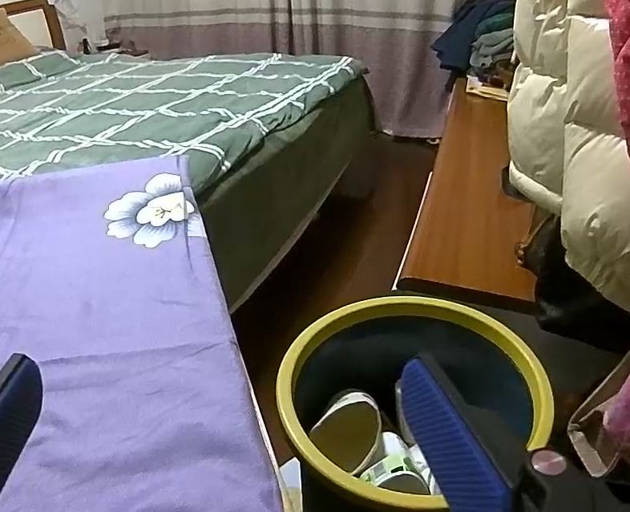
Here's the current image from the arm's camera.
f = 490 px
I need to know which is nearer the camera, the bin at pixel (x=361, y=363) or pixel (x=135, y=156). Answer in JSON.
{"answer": "bin at pixel (x=361, y=363)"}
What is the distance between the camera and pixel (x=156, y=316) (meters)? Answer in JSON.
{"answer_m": 0.379}
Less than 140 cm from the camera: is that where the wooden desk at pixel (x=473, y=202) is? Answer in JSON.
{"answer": true}
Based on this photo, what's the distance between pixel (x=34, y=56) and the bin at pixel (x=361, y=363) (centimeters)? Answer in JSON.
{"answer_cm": 285.0}
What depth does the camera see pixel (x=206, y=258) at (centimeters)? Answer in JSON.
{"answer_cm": 45.2}
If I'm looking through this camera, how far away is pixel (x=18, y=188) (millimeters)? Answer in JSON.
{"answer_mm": 552}
